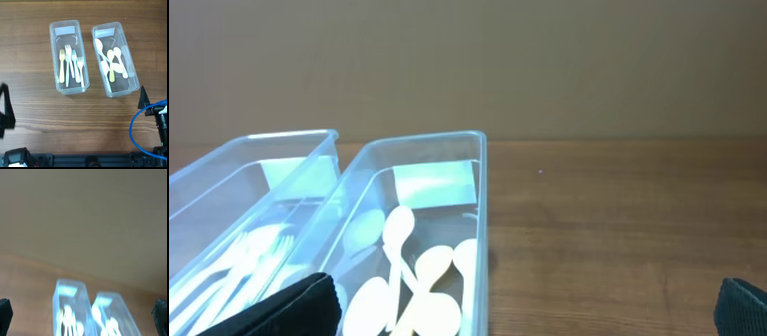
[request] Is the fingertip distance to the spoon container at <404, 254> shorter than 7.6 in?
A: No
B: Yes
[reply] A
